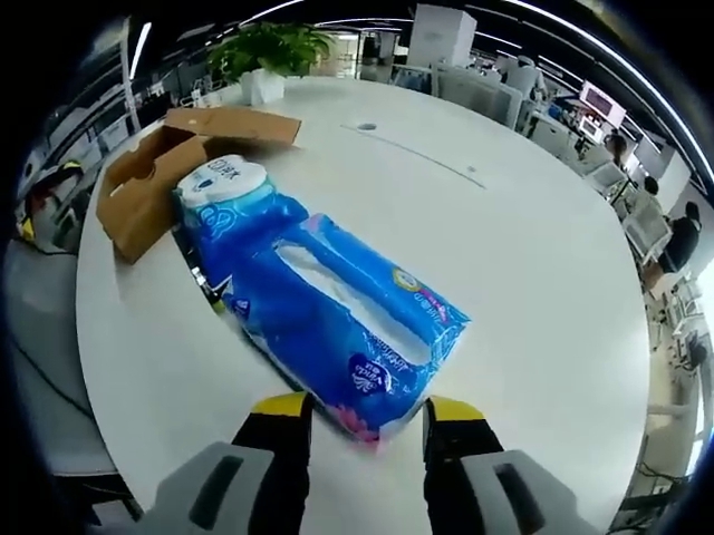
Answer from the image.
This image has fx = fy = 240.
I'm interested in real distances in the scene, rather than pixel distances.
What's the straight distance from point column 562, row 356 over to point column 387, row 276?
20.1 centimetres
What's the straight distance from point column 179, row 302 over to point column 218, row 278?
6.9 centimetres
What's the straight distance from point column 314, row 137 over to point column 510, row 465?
45.1 centimetres
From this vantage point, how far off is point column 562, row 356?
16.7 centimetres
